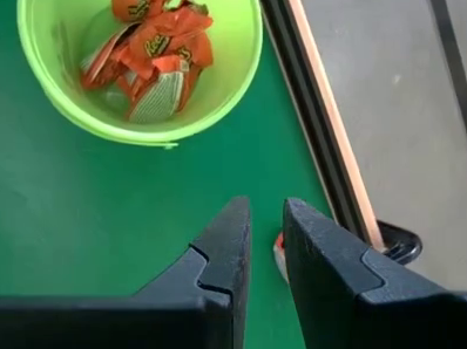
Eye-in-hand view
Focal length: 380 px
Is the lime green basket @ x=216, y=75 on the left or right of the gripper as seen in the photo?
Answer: left
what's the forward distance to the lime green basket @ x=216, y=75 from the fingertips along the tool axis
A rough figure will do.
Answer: 21 cm
